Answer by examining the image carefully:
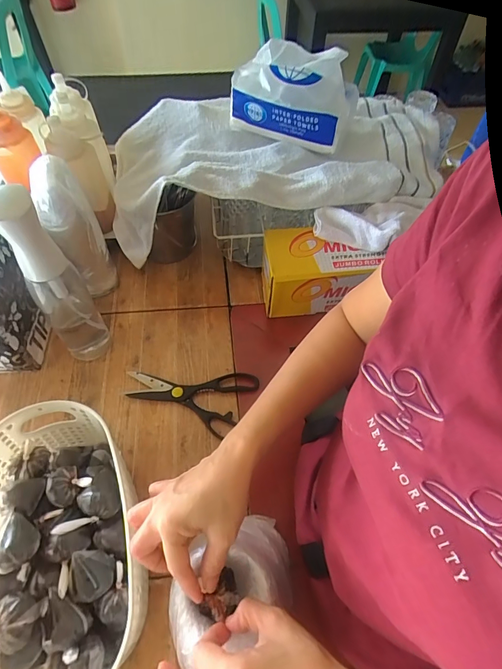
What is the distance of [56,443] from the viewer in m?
0.490

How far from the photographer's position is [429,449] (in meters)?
0.220

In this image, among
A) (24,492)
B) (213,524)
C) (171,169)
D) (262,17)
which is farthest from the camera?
(262,17)

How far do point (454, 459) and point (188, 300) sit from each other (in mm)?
547

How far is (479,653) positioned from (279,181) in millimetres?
603

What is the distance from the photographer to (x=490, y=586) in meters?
0.185

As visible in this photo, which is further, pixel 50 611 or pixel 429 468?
pixel 50 611

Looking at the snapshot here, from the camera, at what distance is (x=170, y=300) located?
0.686 metres

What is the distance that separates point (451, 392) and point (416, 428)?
0.030 meters

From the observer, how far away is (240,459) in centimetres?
33.6

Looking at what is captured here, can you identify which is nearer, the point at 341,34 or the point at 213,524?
the point at 213,524

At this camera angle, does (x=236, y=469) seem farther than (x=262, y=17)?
No

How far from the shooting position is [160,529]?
0.311 m

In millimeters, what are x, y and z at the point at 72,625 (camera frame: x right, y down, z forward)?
(-170, 277, 359)

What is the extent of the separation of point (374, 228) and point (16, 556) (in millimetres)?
607

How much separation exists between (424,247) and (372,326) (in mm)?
104

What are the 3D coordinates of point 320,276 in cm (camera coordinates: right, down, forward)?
(10.9, -9.1, 58.7)

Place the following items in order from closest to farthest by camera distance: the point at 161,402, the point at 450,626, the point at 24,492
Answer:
the point at 450,626 < the point at 24,492 < the point at 161,402

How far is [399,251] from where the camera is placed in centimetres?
32.8

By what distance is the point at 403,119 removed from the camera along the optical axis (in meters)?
0.748

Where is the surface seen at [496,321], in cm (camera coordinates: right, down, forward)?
(13.9, -0.7, 21.2)

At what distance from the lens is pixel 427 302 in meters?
0.254

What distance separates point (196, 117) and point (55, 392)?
545 mm
